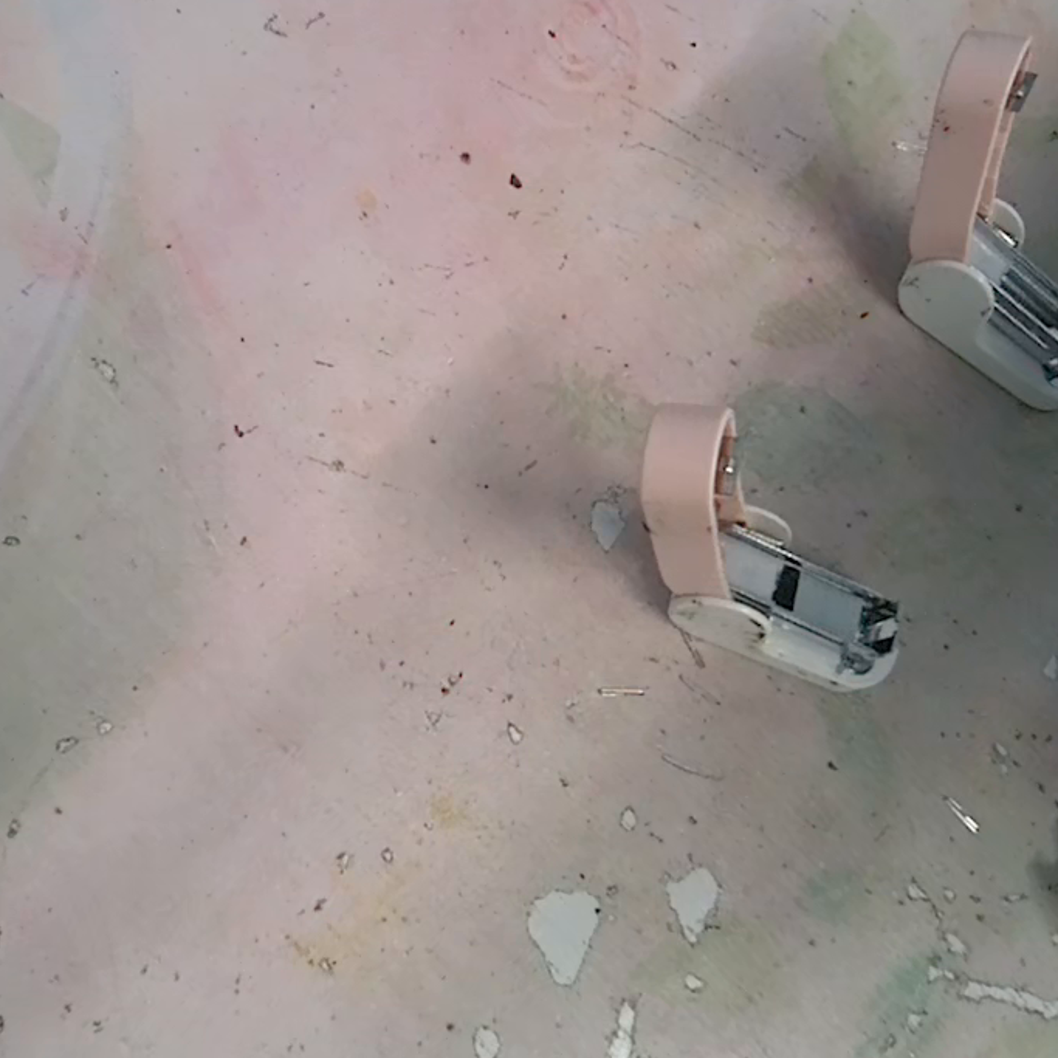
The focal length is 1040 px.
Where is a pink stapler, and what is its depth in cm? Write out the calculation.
Location: (975, 293)
Endpoints: (943, 84), (1024, 401)
Size in the image = √((1024 - 943)² + (401 - 84)²) = 327 px
Real size ≈ 9.4 cm
Distance from the camera = focal length × real size / size in the image = 1040 × 9.4 / 327 = 29.9 cm
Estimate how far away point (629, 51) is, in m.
0.32
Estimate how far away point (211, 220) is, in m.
0.28
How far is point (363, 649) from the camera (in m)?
0.26
